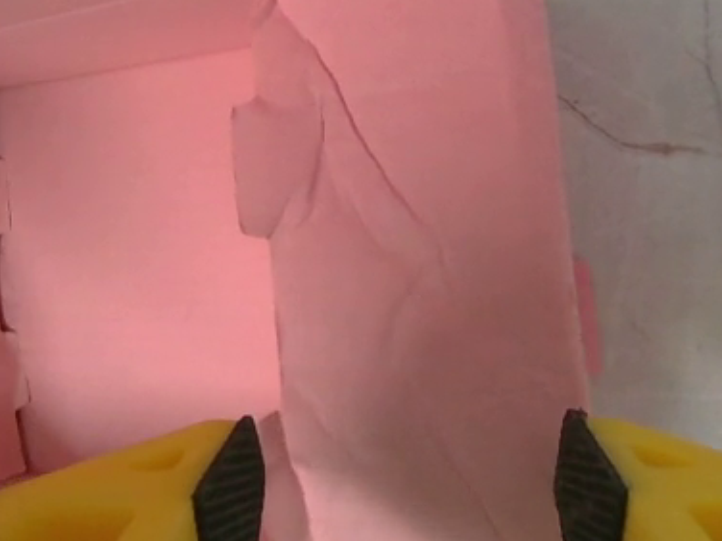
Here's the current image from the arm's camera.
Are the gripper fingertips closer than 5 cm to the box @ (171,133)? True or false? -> false
